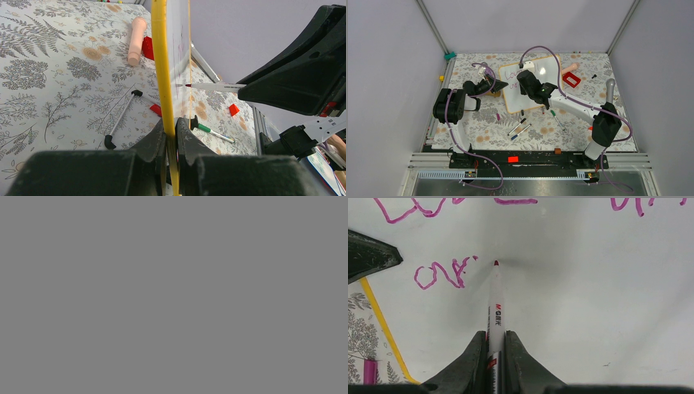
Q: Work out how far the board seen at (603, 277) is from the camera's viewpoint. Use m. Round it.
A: 0.20
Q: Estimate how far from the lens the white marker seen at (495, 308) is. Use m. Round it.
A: 0.15
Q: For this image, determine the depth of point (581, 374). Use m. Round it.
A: 0.27
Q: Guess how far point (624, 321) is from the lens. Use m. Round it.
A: 0.22
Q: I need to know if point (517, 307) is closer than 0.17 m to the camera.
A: no
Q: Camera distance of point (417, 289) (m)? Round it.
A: 0.21
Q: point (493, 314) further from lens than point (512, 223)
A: no
